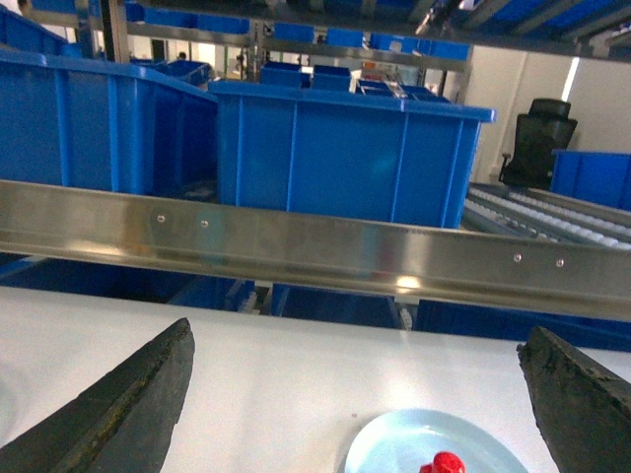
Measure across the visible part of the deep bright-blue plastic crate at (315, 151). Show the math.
Actual size: about 31.2 cm
Endpoints: (220, 141), (470, 168)
Size in the image = sqrt((470 - 220)^2 + (168 - 141)^2) = 251 px
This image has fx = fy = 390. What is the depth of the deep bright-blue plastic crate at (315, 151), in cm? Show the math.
Distance from the camera = focal length * actual size / size in the image = 390 * 31.2 / 251 = 48.5 cm
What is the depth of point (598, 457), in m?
0.076
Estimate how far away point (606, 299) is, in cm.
52.5
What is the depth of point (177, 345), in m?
0.086
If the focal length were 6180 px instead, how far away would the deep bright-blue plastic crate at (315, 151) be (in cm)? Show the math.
Distance from the camera = focal length * actual size / size in the image = 6180 * 31.2 / 251 = 768.2 cm
